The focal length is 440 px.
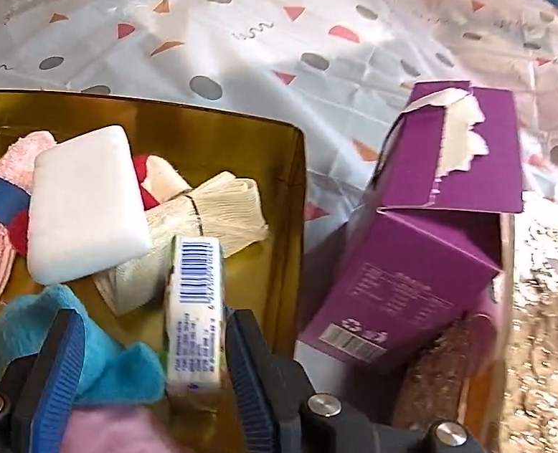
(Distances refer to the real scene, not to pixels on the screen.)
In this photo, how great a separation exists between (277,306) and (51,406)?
181 mm

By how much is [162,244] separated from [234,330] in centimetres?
12.2

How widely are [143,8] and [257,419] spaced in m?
0.520

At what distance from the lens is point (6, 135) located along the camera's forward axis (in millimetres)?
311

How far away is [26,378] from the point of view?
80 millimetres

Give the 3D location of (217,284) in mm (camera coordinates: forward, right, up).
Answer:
(199, -27, -26)

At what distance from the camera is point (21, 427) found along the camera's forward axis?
0.212 feet

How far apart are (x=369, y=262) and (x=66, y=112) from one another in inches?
9.71

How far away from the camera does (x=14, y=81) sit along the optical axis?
0.372 meters

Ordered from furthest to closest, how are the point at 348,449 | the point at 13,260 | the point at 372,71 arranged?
the point at 372,71 → the point at 13,260 → the point at 348,449

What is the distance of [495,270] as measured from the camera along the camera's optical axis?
0.162 meters

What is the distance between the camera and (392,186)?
6.73 inches

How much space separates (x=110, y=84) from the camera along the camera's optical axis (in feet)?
1.206

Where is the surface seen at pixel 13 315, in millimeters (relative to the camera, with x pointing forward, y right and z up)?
(157, -108, -40)

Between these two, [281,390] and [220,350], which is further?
[220,350]

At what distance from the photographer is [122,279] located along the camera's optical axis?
215mm

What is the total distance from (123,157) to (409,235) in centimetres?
15.0

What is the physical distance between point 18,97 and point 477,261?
32.3 cm

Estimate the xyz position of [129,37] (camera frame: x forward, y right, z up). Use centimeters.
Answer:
(43.4, -15.7, 21.0)

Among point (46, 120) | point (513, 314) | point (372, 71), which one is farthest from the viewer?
point (372, 71)

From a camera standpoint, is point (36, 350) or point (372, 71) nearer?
point (36, 350)

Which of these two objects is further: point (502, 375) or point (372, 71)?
point (372, 71)

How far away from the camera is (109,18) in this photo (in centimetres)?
45.5
